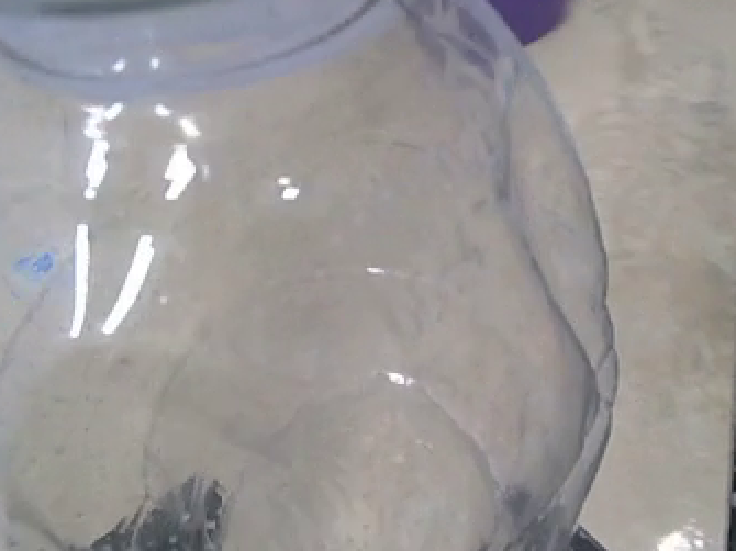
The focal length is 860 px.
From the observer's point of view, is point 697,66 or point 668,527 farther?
point 697,66

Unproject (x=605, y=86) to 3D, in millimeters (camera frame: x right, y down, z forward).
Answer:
(152, -120, 556)

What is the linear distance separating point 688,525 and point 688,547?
0.011m

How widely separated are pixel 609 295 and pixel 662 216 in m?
0.066

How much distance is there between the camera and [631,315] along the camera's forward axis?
460 millimetres

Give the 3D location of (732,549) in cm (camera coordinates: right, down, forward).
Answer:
(17.1, 12.8, 38.2)

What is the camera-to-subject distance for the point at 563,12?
58.4 cm

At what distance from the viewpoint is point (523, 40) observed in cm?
57.9

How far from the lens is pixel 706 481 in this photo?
1.321 feet

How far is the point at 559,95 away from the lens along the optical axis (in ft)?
1.819

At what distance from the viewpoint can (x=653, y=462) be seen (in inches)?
16.19

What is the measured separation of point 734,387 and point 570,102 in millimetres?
214

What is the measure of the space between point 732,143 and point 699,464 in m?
0.215

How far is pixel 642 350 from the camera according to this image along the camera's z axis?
1.466 ft

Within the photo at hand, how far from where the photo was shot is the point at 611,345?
45.4 centimetres
